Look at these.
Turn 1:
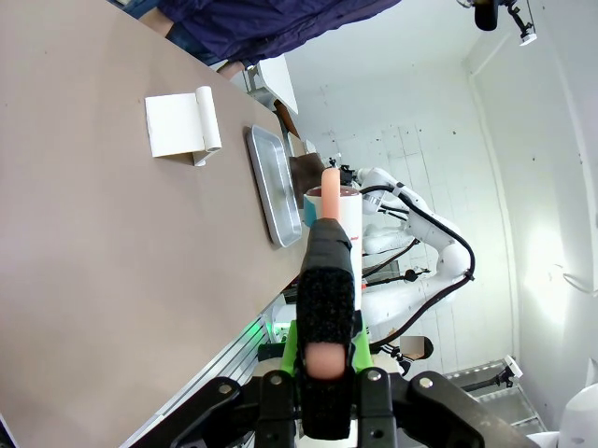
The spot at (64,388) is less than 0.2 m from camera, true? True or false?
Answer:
False.
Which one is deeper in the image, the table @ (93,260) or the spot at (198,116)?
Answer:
The spot at (198,116).
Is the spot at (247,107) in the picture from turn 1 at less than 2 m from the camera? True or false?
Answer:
True.
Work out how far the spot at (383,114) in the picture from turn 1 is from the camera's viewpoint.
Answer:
3.67 m.
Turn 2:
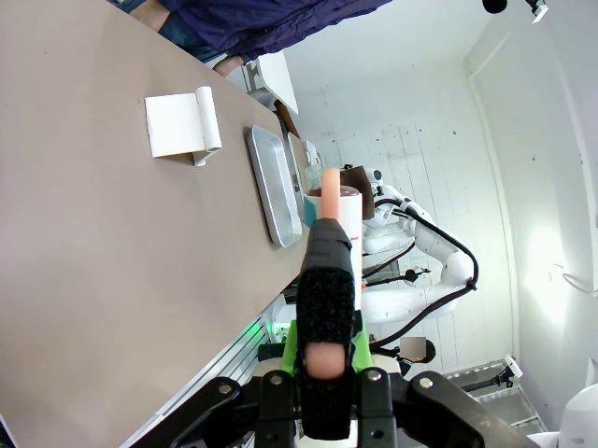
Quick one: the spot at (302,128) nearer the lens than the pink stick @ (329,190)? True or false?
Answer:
False.
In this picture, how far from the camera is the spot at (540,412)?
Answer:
2.62 m.
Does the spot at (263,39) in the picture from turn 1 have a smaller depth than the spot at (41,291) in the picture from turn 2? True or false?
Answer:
False.
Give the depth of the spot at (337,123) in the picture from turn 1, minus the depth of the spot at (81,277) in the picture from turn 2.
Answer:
3.52 m.
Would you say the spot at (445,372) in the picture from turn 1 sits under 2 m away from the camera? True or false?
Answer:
False.
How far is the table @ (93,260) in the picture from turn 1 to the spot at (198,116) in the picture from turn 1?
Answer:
0.29 m.
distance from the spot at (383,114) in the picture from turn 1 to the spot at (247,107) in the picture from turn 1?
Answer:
3.07 m.
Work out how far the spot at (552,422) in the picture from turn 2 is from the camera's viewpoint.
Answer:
2.28 m.
